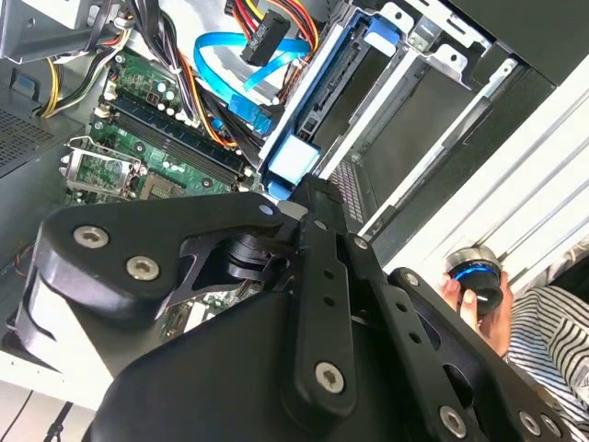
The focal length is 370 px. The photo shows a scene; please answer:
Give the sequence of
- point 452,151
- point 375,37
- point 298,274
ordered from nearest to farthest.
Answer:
point 298,274
point 375,37
point 452,151

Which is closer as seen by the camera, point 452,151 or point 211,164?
point 452,151

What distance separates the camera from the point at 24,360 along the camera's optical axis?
0.312 metres

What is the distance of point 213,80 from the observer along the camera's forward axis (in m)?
0.176

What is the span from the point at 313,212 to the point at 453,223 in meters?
0.340

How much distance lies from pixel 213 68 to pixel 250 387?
1.101 feet

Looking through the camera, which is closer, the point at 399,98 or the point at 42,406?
the point at 399,98

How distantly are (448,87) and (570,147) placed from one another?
209mm

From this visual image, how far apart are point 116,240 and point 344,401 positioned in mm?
53

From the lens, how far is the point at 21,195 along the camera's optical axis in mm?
313

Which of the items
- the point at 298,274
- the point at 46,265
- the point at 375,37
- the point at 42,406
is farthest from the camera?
the point at 42,406

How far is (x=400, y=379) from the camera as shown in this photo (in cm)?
7.4

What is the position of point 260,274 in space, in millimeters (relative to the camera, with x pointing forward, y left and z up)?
(113, 10, -17)

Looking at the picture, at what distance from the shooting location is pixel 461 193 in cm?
40.2

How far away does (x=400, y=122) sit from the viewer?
0.323 m

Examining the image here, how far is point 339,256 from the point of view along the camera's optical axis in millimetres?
120

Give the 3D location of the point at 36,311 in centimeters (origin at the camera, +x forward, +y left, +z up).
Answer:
(7.3, 5.2, -1.9)

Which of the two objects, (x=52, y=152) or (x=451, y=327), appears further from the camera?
(x=52, y=152)

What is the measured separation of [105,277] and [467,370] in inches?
3.52

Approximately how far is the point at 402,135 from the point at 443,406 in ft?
0.870

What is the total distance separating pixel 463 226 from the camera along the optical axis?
0.424 m

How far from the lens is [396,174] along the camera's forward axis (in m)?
0.279

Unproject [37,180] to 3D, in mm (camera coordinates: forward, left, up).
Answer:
(327, 231, 35)
